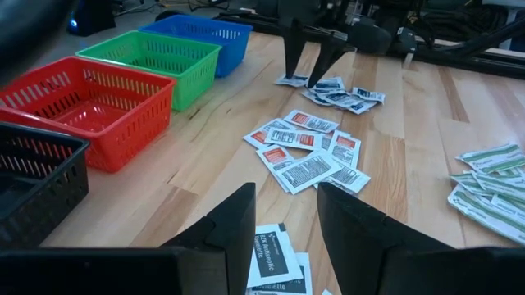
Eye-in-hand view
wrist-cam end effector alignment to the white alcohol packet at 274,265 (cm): 0.3 left / 8.7 down
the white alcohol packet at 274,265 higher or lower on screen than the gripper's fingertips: lower
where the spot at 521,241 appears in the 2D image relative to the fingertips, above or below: below
